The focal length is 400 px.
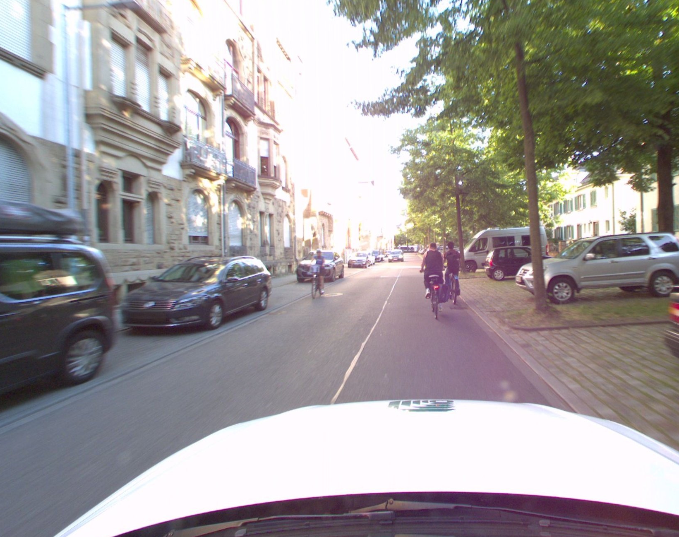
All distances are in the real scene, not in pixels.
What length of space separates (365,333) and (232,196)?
44.1 feet

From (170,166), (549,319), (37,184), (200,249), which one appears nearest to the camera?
(549,319)

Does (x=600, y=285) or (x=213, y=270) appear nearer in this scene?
(x=600, y=285)

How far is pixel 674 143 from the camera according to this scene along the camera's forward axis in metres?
11.3

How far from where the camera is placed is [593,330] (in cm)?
626

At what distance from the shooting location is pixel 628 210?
2670 cm

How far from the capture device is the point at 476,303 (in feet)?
34.8

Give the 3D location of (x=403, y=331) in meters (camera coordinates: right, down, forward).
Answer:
(1.26, 1.17, 7.48)

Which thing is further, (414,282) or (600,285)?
(414,282)

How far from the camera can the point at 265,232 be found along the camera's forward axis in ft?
75.9

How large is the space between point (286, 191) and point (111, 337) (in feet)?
69.5

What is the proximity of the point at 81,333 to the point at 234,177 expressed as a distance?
15733 millimetres

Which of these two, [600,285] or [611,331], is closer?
[611,331]

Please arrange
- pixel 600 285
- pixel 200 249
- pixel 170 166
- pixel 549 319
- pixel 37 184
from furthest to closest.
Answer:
pixel 200 249
pixel 170 166
pixel 37 184
pixel 600 285
pixel 549 319

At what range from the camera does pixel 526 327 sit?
6897 mm

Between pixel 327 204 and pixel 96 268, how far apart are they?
31.3 m

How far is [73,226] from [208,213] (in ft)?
38.1

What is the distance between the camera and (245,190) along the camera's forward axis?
20.5 m

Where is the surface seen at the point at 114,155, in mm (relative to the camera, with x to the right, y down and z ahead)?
(-5849, -3043, 12048)

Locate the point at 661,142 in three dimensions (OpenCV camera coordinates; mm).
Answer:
(10144, -3901, 10794)

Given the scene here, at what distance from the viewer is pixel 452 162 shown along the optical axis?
60.4 feet

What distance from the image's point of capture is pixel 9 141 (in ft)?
31.1

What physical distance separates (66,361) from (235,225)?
14738 mm
